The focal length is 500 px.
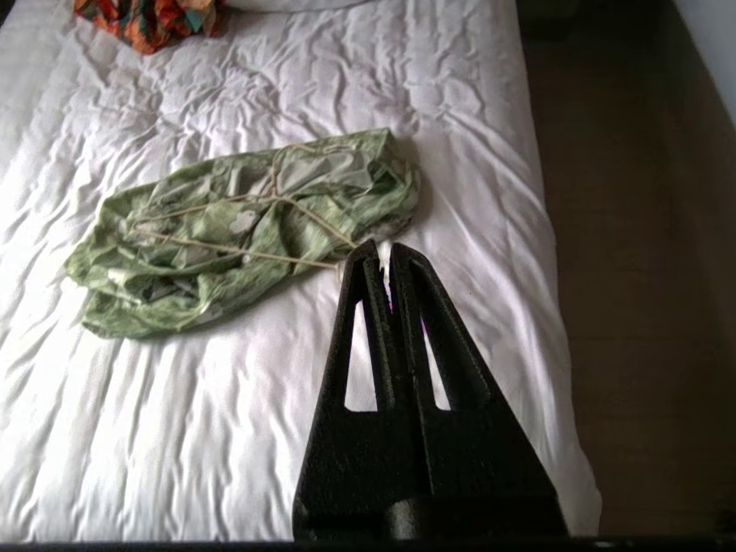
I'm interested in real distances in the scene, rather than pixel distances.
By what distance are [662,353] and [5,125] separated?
1569 mm

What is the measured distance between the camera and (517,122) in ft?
2.943

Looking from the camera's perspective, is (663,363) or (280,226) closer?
(280,226)

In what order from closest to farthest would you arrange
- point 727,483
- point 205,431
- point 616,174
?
point 205,431 → point 727,483 → point 616,174

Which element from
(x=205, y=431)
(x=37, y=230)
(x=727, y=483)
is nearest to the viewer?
(x=205, y=431)

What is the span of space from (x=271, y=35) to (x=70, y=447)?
0.863m

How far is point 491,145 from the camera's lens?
85.6cm

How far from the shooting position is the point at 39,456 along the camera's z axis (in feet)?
2.072

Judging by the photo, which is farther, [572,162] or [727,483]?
[572,162]

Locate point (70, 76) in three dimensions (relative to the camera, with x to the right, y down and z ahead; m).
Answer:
(-0.620, -0.416, 0.997)

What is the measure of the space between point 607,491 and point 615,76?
1.464 metres

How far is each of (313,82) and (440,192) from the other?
0.362 meters

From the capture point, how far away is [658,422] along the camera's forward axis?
46.18 inches

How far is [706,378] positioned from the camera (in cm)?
122.0

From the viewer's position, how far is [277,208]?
0.755 metres

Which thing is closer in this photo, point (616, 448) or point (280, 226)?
point (280, 226)

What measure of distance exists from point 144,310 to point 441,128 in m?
0.577

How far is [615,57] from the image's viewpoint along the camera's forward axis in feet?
6.163

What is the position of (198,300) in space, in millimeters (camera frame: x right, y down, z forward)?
(-255, 36, 727)

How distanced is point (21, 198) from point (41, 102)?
0.249 metres

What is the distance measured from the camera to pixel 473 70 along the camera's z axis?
0.945m

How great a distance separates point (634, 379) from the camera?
1.230m

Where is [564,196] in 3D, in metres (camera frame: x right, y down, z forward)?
(0.611, -0.248, 1.557)
